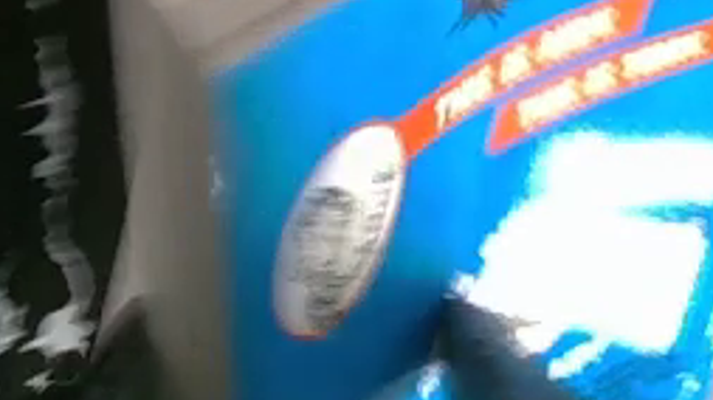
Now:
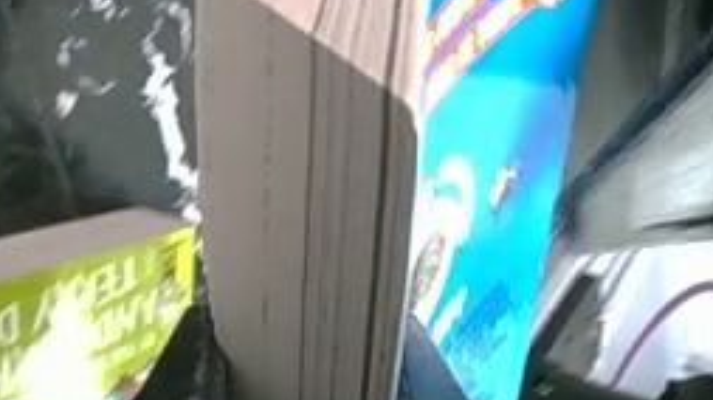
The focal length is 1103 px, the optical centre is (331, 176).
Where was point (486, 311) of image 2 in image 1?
moved
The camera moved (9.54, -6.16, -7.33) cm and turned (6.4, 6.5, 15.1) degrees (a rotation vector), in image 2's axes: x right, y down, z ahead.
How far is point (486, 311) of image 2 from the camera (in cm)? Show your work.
In image 1: it moved, so can't triangulate
Estimated depth: about 19.4 cm
